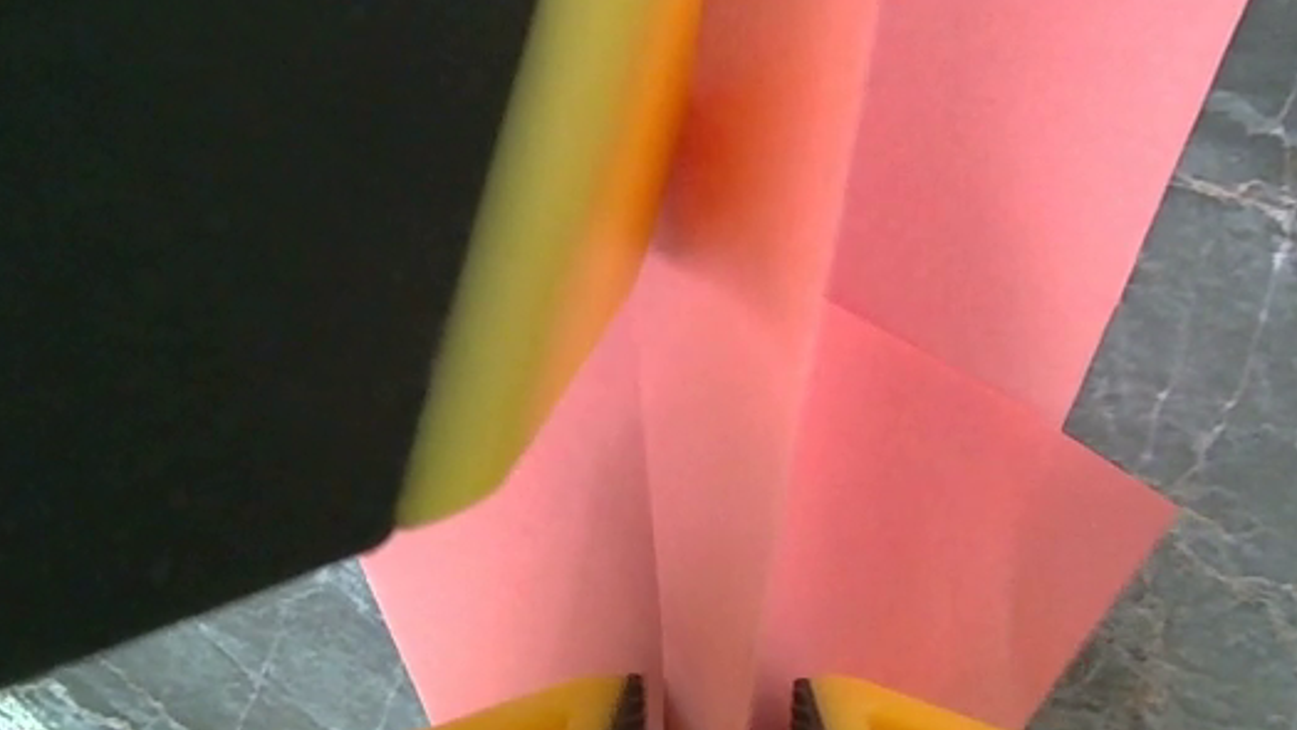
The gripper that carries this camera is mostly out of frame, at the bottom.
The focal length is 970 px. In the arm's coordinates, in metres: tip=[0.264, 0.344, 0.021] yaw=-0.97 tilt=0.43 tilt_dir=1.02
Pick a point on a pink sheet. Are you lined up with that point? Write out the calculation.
Pink sheet: at (1006, 139)
Where the gripper would land: (721, 717)
Offset right in the picture ≈ 0.025 m
Offset up in the picture ≈ 0.054 m
Picture right, in the arm's axes = (cos(yaw), sin(yaw)) = (cos(-0.97), sin(-0.97)) = (0.565, -0.825)
Picture up, in the arm's axes = (-sin(yaw), cos(yaw)) = (0.825, 0.565)
Move = offset right × picture right + offset up × picture up = 0.025 × (0.565, -0.825) + 0.054 × (0.825, 0.565) = (0.059, 0.010) m
Goal = tip + move = (0.264, 0.344) + (0.059, 0.010) = (0.323, 0.354) m
Distance to move = √(0.059² + 0.010²) = 0.060 m
Lined up (within 0.02 m)? 0.060 ≥ 0.02, so no
